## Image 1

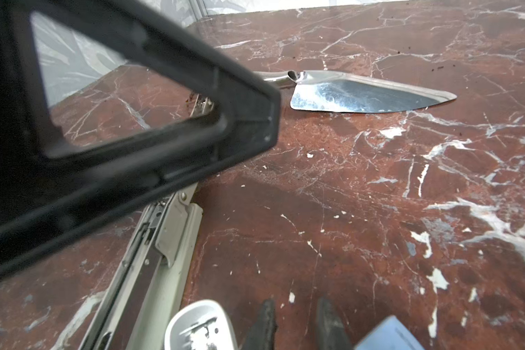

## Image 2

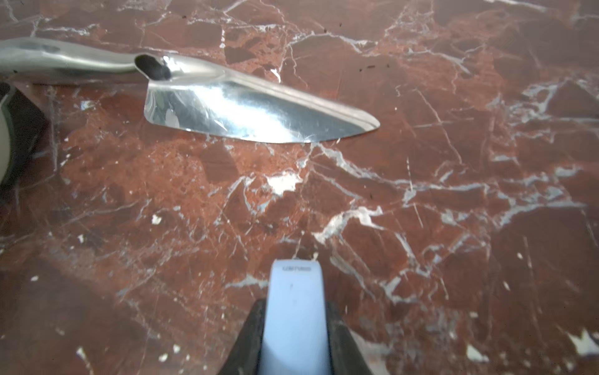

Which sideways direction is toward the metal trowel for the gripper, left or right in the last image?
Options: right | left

left

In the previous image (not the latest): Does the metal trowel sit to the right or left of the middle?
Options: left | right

right

